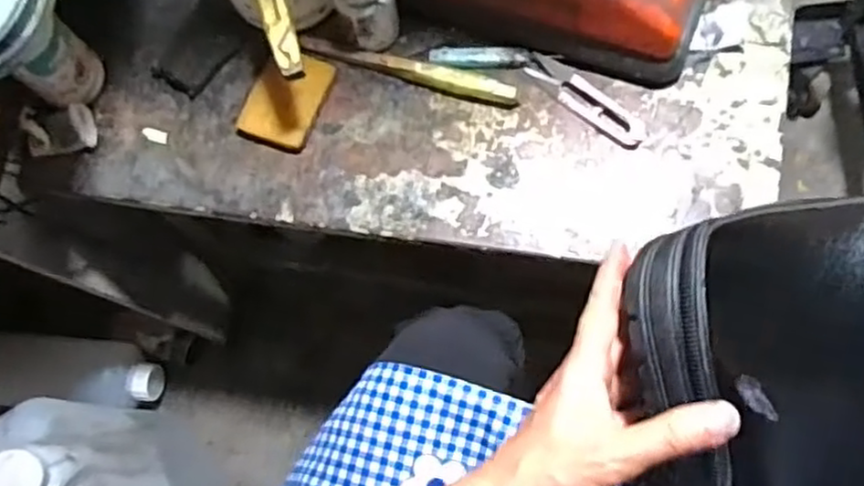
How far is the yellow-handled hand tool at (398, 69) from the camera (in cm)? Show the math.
Opposite edges: (303, 49), (518, 95)
True size parallel to the image plane ≈ 16.4 cm
Size in pixels = √((518 - 303)² + (95 - 49)²) = 220 px
Focal length ≈ 690 px
Distance from the camera = focal length × true size / size in pixels = 690 × 16.4 / 220 = 51.4 cm
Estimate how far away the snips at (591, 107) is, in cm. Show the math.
Opposite edges: (530, 58), (643, 142)
True size parallel to the image plane ≈ 10.4 cm
Size in pixels = √((643 - 530)² + (142 - 58)²) = 141 px
Distance from the camera = focal length × true size / size in pixels = 690 × 10.4 / 141 = 50.9 cm
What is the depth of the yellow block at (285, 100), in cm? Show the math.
Opposite edges: (307, 55), (266, 144)
True size parallel to the image plane ≈ 7.2 cm
Size in pixels = √((307 - 266)² + (144 - 55)²) = 98 px
Distance from the camera = focal length × true size / size in pixels = 690 × 7.2 / 98 = 50.7 cm
